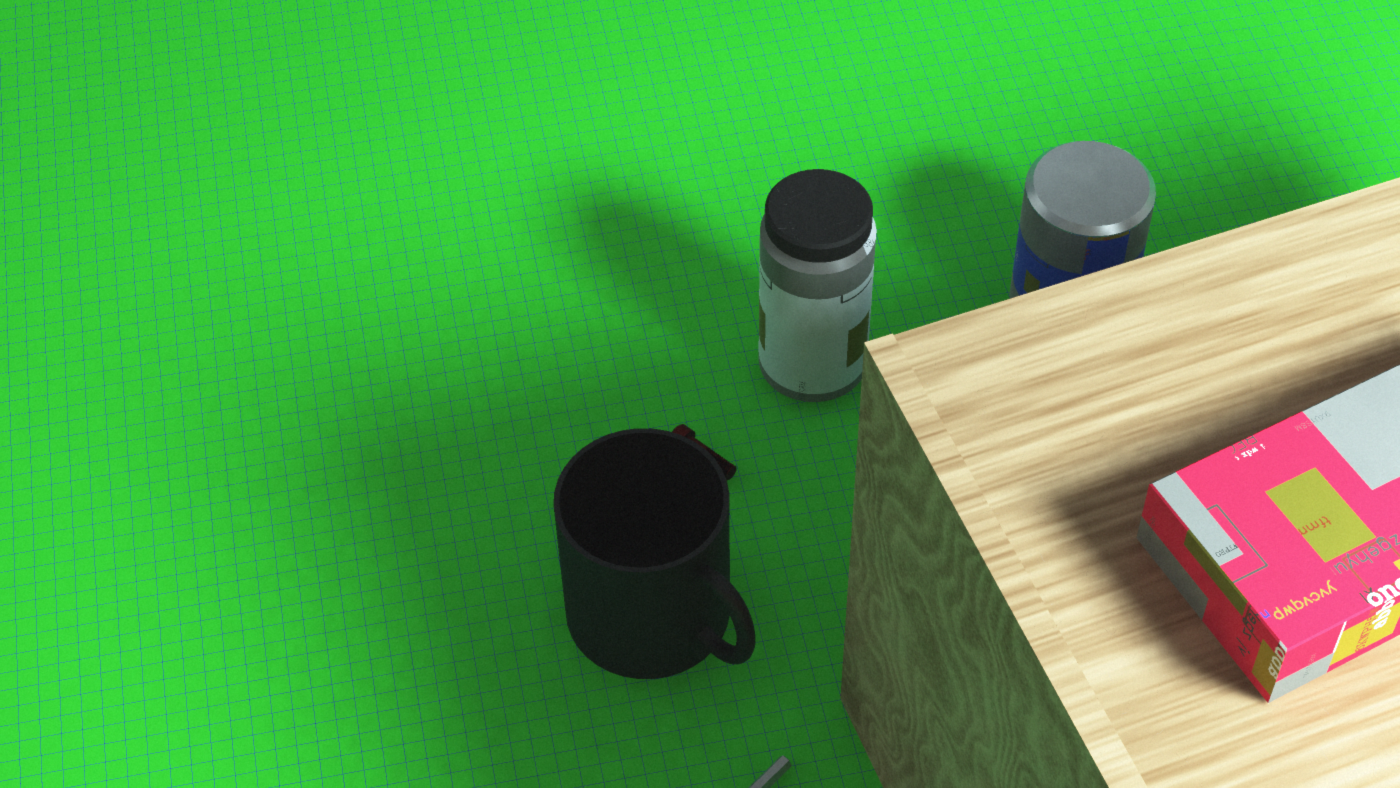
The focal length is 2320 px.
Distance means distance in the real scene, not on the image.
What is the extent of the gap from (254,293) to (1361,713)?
2.535 ft

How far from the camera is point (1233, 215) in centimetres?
144.9

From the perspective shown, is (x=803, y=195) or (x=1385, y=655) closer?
(x=1385, y=655)

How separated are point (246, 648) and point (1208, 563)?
1.925ft

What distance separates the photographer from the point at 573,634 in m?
1.260

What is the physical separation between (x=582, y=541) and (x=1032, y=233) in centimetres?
31.3

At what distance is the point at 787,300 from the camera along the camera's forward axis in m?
1.291

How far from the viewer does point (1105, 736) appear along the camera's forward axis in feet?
2.893

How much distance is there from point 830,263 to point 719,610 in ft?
0.651

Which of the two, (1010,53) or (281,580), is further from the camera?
(1010,53)

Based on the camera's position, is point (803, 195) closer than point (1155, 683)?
No

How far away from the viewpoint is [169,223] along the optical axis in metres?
1.458

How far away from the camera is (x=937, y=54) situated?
154.1 cm

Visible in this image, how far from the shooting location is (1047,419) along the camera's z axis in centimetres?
97.5

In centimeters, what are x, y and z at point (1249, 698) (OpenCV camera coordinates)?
(21.2, 11.7, 89.2)

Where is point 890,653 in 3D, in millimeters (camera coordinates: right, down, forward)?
(92, 125, 1114)

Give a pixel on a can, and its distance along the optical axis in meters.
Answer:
(1081,214), 1.304 meters

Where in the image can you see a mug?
(648, 524)

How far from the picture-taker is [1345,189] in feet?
4.795
